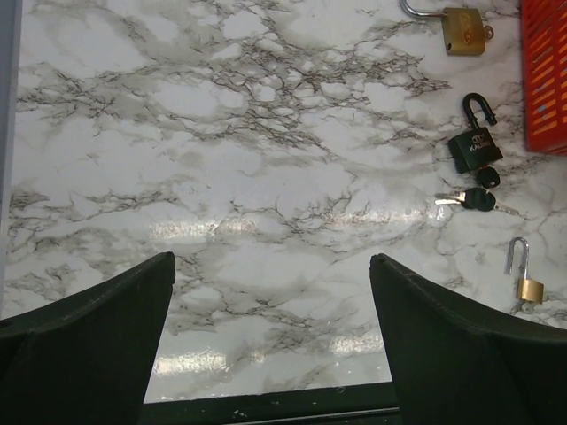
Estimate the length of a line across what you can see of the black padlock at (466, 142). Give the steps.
Real span ~ 5.5 cm
Endpoints: (448, 146), (492, 138)
Apparent span = sqrt((492 - 448)**2 + (146 - 138)**2) = 45 px
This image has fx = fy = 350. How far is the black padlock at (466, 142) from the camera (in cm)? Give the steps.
Distance from the camera = focal length * real span / apparent span = 350 * 5.5 / 45 = 42.8 cm
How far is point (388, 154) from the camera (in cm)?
44.8
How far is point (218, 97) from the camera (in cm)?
43.0
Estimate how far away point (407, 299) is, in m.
0.104
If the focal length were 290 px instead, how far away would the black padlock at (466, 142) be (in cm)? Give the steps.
Distance from the camera = focal length * real span / apparent span = 290 * 5.5 / 45 = 35.4 cm
